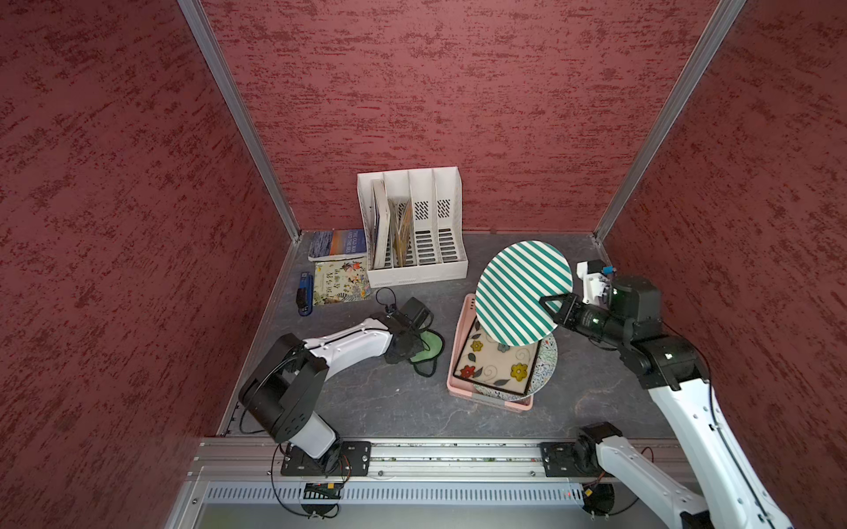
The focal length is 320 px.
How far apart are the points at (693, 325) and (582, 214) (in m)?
0.53
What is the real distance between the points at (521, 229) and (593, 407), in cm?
66.7
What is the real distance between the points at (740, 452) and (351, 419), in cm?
74.4
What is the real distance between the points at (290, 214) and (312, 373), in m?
0.88
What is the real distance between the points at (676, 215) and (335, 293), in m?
1.04
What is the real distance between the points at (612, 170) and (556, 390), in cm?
72.8
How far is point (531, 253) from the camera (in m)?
0.76
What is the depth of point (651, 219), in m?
1.00
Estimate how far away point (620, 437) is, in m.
0.65
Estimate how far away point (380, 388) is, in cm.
86.3
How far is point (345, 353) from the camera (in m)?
0.52
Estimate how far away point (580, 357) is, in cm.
92.3
